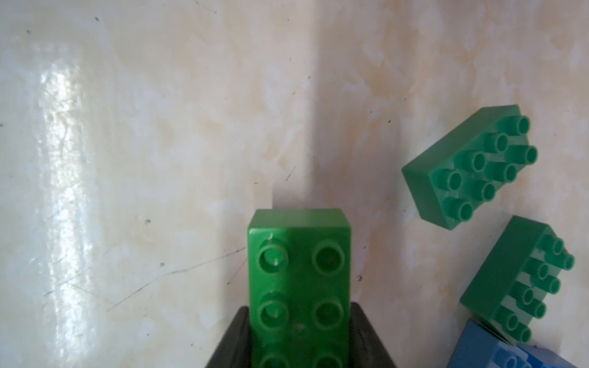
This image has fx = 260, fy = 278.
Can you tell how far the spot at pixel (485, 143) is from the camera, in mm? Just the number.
129
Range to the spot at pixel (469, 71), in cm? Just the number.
14.3
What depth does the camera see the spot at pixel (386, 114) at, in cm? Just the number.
13.0
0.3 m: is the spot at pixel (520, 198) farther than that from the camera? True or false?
false
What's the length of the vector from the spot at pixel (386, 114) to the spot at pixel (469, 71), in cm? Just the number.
5.9
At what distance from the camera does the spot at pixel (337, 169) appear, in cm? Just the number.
12.7
